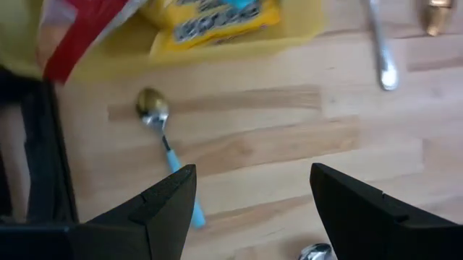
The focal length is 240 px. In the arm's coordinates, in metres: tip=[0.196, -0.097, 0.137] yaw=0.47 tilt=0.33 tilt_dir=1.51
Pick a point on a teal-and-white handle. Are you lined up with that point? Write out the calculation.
Teal-and-white handle: at (198, 220)
Spot straight below the gripper: (219, 141)
Gap right in the image ~ -0.025 m
Gap up in the image ~ -0.084 m
Image right, in the arm's axes = (cos(yaw), sin(yaw)) = (cos(0.47), sin(0.47)) = (0.892, 0.453)
Image up, in the arm's axes = (-sin(yaw), cos(yaw)) = (-0.453, 0.892)
Move = gap right * image right + gap up * image up = -0.025 * (0.892, 0.453) + (-0.084) * (-0.453, 0.892) = (0.016, -0.086) m
Target = tip + move = (0.196, -0.097) + (0.016, -0.086) = (0.212, -0.183) m
Length of the move = sqrt(0.016**2 + (-0.086)**2) = 0.087 m
Lined up (within 0.02 m)? 0.087 >= 0.02, so no
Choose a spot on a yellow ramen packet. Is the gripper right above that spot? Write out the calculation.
Yellow ramen packet: at (228, 22)
Spot straight below the gripper: (219, 141)
Gap right in the image ~ 0.007 m
Gap up in the image ~ 0.117 m
Image right, in the arm's axes = (cos(yaw), sin(yaw)) = (cos(0.47), sin(0.47)) = (0.892, 0.453)
Image up, in the arm's axes = (-sin(yaw), cos(yaw)) = (-0.453, 0.892)
Move = gap right * image right + gap up * image up = 0.007 * (0.892, 0.453) + 0.117 * (-0.453, 0.892) = (-0.047, 0.108) m
Target = tip + move = (0.196, -0.097) + (-0.047, 0.108) = (0.149, 0.011) m
Length of the move = sqrt((-0.047)**2 + 0.108**2) = 0.118 m
Lined up (within 0.02 m)? 0.118 >= 0.02, so no
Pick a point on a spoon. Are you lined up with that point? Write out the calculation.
Spoon: at (152, 102)
Spot straight below the gripper: (219, 141)
Gap right in the image ~ -0.070 m
Gap up in the image ~ 0.043 m
Image right, in the arm's axes = (cos(yaw), sin(yaw)) = (cos(0.47), sin(0.47)) = (0.892, 0.453)
Image up, in the arm's axes = (-sin(yaw), cos(yaw)) = (-0.453, 0.892)
Move = gap right * image right + gap up * image up = -0.070 * (0.892, 0.453) + 0.043 * (-0.453, 0.892) = (-0.082, 0.007) m
Target = tip + move = (0.196, -0.097) + (-0.082, 0.007) = (0.114, -0.090) m
Length of the move = sqrt((-0.082)**2 + 0.007**2) = 0.082 m
Lined up (within 0.02 m)? 0.082 >= 0.02, so no
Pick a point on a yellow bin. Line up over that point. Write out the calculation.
Yellow bin: at (126, 55)
Spot straight below the gripper: (219, 141)
Gap right in the image ~ -0.095 m
Gap up in the image ~ 0.091 m
Image right, in the arm's axes = (cos(yaw), sin(yaw)) = (cos(0.47), sin(0.47)) = (0.892, 0.453)
Image up, in the arm's axes = (-sin(yaw), cos(yaw)) = (-0.453, 0.892)
Move = gap right * image right + gap up * image up = -0.095 * (0.892, 0.453) + 0.091 * (-0.453, 0.892) = (-0.126, 0.038) m
Target = tip + move = (0.196, -0.097) + (-0.126, 0.038) = (0.070, -0.059) m
Length of the move = sqrt((-0.126)**2 + 0.038**2) = 0.132 m
Lined up before moving (within 0.02 m)? 0.132 >= 0.02, so no
